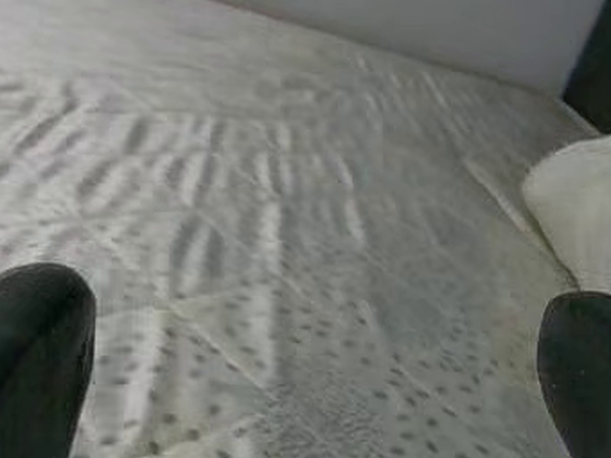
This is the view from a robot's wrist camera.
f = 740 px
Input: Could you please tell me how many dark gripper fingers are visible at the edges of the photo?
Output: Two
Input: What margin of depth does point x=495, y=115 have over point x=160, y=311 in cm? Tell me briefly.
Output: Estimated 74.0 centimetres.
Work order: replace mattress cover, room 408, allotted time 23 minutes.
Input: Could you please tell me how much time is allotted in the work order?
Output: The allotted time is 23 minutes.
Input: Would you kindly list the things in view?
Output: A quilted pale mattress-like surface, a plain wall, a white object at the right, and dark gripper fingers
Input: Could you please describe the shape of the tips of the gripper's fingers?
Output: The tips are rounded.
